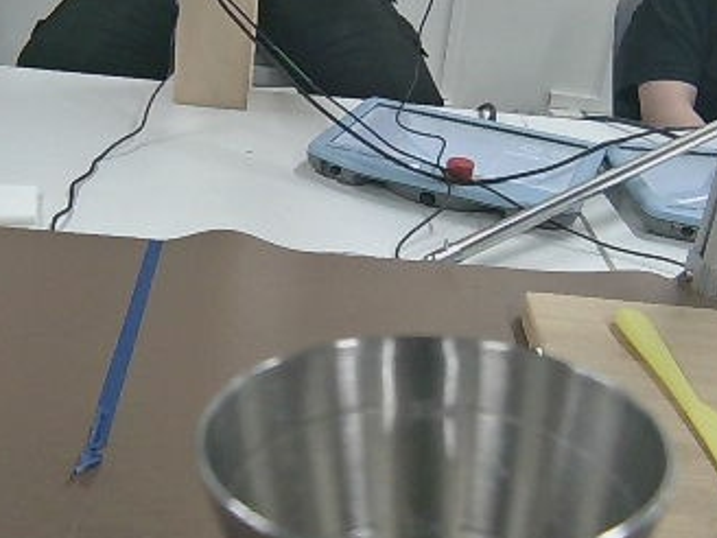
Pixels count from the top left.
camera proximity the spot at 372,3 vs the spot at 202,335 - the spot at 202,335
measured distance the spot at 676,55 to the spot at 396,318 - 121.5 cm
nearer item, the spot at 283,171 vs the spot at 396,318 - the spot at 396,318
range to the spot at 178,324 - 59.1 cm
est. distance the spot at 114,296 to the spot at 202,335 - 6.8 cm
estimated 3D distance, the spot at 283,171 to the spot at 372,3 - 54.6 cm
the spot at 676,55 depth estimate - 167.0 cm
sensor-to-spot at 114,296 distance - 61.3 cm
